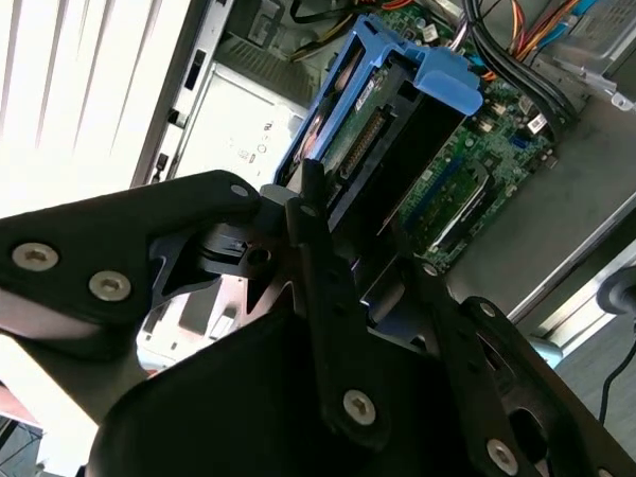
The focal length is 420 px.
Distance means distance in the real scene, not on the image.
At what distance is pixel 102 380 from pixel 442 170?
0.441m

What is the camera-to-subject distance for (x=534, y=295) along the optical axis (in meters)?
0.360

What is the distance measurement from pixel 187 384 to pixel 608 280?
2.109 ft

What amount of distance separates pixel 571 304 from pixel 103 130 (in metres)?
0.643

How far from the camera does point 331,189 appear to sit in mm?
136

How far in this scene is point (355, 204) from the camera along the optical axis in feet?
0.439

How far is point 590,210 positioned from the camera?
0.365m

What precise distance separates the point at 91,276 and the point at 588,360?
228.7 cm

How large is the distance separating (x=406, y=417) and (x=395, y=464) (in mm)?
10

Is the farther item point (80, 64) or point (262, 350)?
point (80, 64)

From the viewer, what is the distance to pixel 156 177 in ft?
0.999

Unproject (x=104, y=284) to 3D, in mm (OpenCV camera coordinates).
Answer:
(-35, 8, 69)

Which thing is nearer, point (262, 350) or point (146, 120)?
point (262, 350)

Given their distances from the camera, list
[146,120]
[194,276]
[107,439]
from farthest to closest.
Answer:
[146,120] > [194,276] > [107,439]

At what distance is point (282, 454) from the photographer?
6.1 centimetres

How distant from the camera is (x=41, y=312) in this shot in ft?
0.201

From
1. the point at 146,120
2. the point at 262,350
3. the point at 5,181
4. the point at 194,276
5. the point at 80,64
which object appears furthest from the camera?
the point at 5,181

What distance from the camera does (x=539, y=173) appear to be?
0.450m

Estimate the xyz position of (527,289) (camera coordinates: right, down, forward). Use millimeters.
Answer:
(189, 46, 379)

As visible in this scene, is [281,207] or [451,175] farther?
[451,175]

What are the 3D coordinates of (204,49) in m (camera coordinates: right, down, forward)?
(-0.071, -0.119, 0.258)

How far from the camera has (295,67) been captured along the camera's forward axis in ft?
1.253

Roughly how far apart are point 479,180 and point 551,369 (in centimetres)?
32.6
